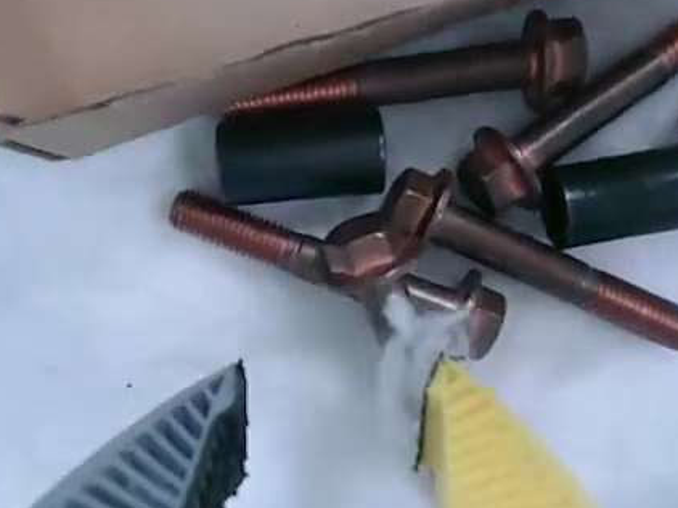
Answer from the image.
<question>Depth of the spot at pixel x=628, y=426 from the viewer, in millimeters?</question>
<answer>Looks like 181 millimeters.</answer>
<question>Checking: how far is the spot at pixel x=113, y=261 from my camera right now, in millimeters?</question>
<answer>Depth: 173 millimeters.</answer>
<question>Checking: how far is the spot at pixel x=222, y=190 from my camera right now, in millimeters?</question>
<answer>About 159 millimeters.</answer>
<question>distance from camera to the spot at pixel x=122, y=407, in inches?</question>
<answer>6.9 inches or so.</answer>
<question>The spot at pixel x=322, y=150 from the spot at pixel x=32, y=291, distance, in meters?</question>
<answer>I get 0.079 meters.</answer>
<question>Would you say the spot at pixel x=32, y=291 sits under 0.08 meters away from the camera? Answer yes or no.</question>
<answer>No</answer>
